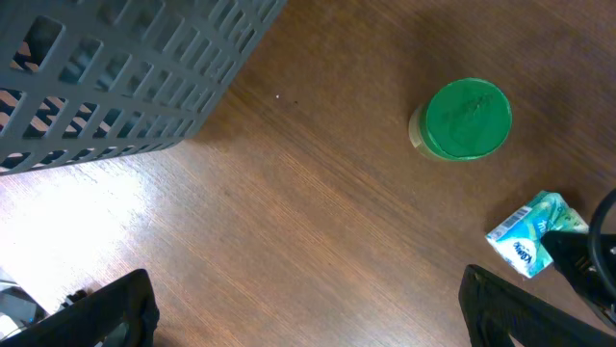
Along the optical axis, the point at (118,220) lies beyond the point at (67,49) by 0.256 m.
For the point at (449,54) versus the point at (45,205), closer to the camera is the point at (449,54).
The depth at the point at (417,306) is 0.347 m.
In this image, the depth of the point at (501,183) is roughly 0.329 m.
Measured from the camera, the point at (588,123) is 0.315 m away.
